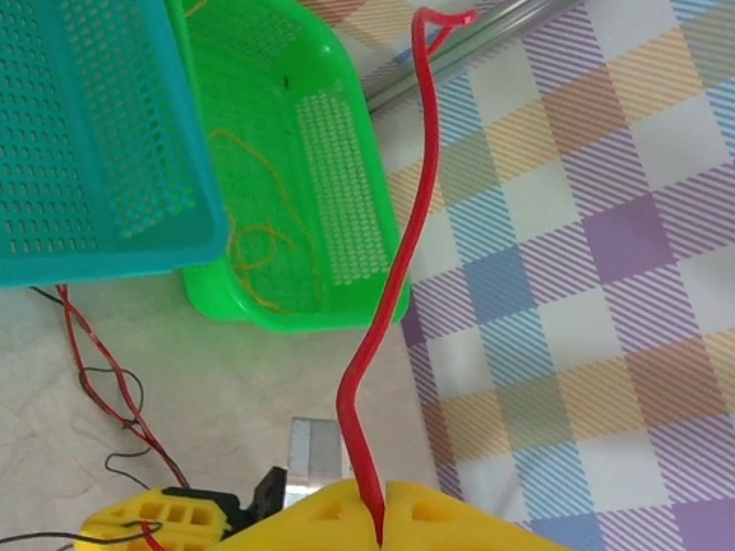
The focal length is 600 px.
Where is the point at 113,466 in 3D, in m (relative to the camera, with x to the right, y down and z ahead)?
(-0.190, 0.143, 0.441)

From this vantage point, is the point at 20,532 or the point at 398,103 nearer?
the point at 20,532

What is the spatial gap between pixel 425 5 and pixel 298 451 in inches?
26.37

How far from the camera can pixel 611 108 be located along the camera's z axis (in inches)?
28.88

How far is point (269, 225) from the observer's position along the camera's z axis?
654 millimetres

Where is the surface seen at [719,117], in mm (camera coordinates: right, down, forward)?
(394, -177, 661)

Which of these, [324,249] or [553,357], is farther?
[553,357]

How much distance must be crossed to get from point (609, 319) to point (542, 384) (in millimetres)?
119

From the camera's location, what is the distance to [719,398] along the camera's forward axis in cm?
64.2

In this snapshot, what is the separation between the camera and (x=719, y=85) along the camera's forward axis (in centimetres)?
66.3

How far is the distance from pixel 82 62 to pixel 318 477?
1.407 ft

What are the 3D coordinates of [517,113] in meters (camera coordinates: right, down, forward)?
(0.202, -0.219, 0.807)

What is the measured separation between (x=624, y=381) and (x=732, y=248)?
19.1 cm

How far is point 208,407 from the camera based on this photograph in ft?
1.720

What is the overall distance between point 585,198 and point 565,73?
0.166 metres

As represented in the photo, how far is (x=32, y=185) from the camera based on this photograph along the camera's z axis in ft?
1.505

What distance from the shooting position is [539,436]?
29.82 inches

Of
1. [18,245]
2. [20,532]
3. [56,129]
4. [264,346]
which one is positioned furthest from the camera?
[264,346]

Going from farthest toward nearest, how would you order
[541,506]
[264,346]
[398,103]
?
[398,103] > [541,506] > [264,346]

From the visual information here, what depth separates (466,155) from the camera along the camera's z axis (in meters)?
0.848

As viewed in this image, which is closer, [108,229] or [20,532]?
[20,532]

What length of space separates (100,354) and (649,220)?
60.2 cm

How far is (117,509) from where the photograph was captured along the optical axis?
10.79 inches
